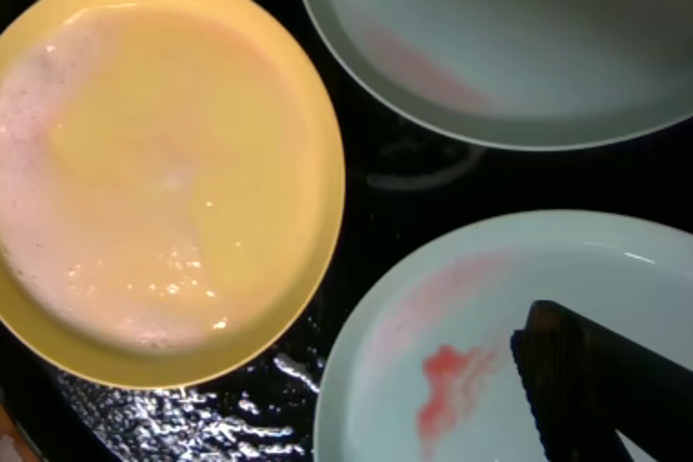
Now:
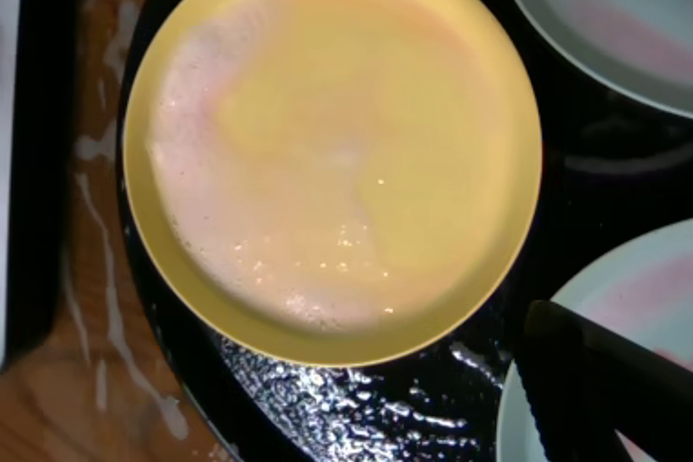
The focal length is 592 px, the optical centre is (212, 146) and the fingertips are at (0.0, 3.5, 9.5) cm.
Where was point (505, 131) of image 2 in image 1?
[315, 155]
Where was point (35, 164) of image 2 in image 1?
out of view
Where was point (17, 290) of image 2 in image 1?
out of view
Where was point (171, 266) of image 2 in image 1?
[2, 297]
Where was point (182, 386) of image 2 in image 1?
[16, 424]
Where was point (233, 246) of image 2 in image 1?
[66, 272]
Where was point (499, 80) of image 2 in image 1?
[308, 108]
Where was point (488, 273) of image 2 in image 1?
[303, 287]
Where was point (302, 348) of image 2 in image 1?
[135, 372]
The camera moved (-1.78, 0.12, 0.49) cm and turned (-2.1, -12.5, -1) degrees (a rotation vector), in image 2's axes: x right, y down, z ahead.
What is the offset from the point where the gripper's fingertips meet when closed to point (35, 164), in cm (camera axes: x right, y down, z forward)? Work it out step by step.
Match in image 1: out of view, so can't triangulate
Depth by eye: about 32.5 cm
Right of the camera = (x - centre x) * depth / focal length = (35 - 212) * 32.5 / 592 = -9.7 cm
Down from the camera = (y - centre y) * depth / focal length = (164 - 146) * 32.5 / 592 = 1.0 cm
Offset = (right, down, depth) - fingertips = (-9.7, 1.0, 32.5) - (0.0, 3.5, 9.5) = (-9.7, -2.5, 23.0) cm
Between the fingers? no
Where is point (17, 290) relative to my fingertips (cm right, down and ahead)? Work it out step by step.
Match in image 1: out of view, so can't triangulate
Depth by eye: about 31.9 cm
Right of the camera = (x - centre x) * depth / focal length = (17 - 212) * 31.9 / 592 = -10.5 cm
Down from the camera = (y - centre y) * depth / focal length = (290 - 146) * 31.9 / 592 = 7.8 cm
Offset = (right, down, depth) - fingertips = (-10.5, 7.8, 31.9) - (0.0, 3.5, 9.5) = (-10.5, 4.3, 22.4) cm
Between the fingers? no
